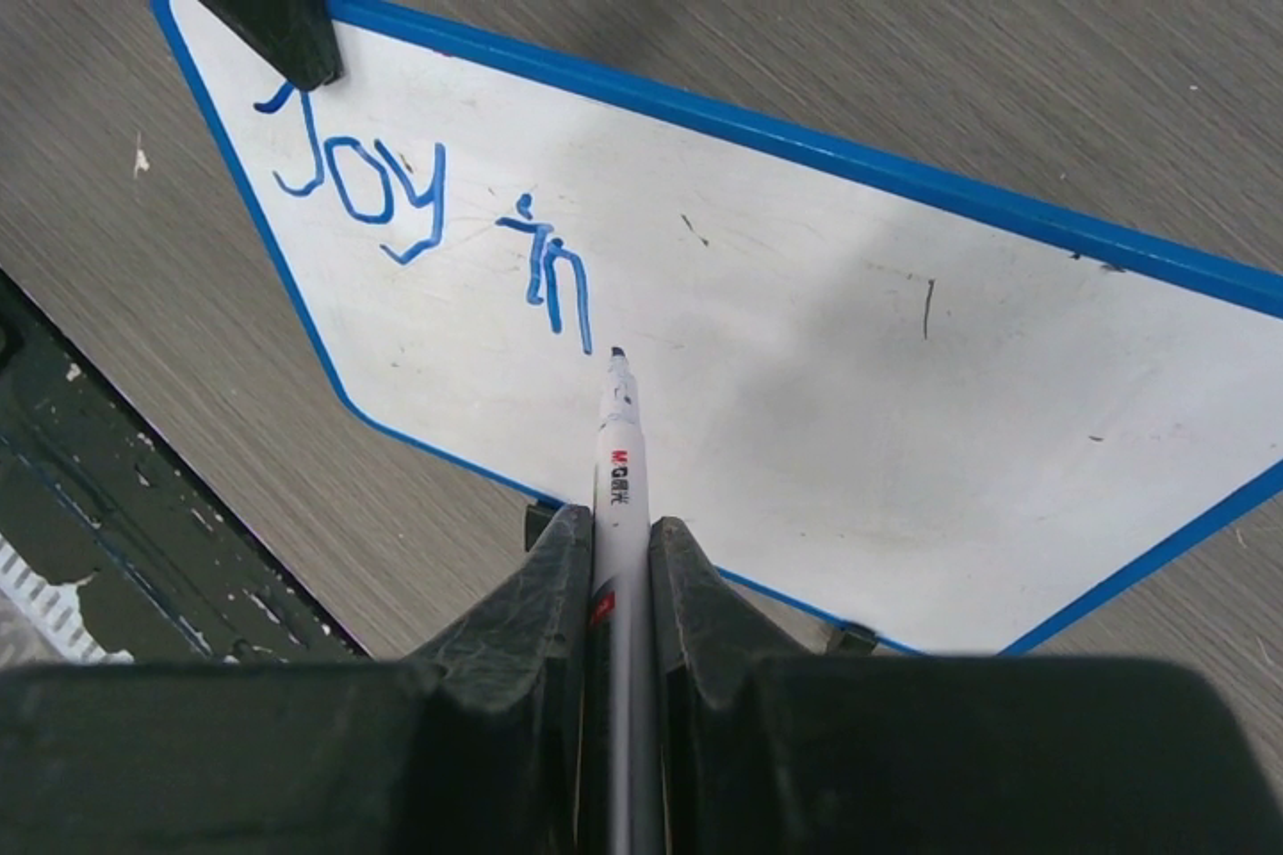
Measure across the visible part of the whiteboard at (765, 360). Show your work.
Physical size ~ 30.0 cm
Edges: (246, 200), (1246, 510)
Size in the image = sqrt((1246 - 246)**2 + (510 - 200)**2) = 1047 px
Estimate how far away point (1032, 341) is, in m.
0.17
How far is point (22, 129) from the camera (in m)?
0.41
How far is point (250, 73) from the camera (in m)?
0.20
